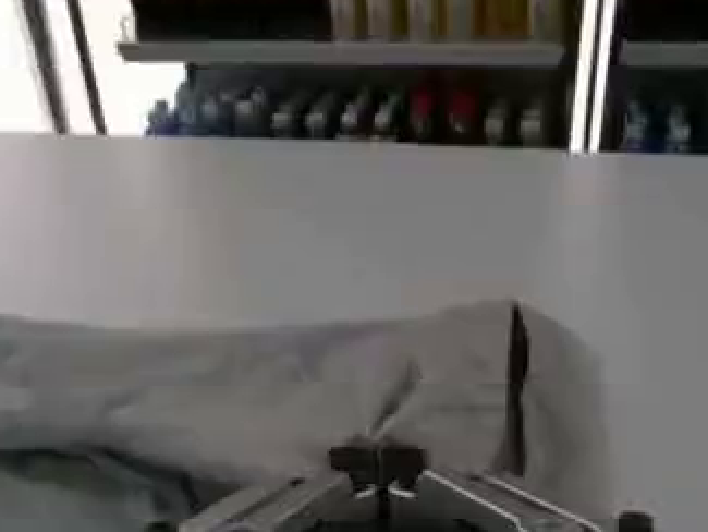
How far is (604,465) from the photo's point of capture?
300mm

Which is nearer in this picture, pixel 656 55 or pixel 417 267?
pixel 417 267

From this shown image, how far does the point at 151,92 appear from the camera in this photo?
2253 mm

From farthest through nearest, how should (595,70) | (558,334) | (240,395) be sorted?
(595,70), (558,334), (240,395)

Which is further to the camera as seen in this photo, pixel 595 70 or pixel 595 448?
pixel 595 70

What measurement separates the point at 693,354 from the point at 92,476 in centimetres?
29.8

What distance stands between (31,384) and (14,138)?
0.496 meters

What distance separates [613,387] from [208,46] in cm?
127.8

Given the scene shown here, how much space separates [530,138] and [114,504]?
4.005 feet

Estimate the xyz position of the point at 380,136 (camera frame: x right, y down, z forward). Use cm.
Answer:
(5.2, -25.5, 145.0)

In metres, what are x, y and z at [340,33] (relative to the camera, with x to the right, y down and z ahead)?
(-0.025, -0.440, 1.401)

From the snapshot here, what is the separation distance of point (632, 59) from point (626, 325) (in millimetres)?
991

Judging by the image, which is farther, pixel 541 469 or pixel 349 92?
pixel 349 92

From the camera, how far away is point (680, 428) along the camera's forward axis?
0.319 metres

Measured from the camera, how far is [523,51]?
1303mm

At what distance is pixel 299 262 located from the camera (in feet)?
1.569

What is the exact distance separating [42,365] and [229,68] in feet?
4.831

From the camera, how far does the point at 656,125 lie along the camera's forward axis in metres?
1.375

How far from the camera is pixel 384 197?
1.852 ft

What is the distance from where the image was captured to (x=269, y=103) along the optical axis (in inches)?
61.86

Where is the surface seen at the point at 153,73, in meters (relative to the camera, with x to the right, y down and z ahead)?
(-0.609, -0.582, 2.225)

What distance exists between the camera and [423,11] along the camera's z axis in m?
1.345

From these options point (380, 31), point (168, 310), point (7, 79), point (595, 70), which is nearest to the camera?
point (168, 310)
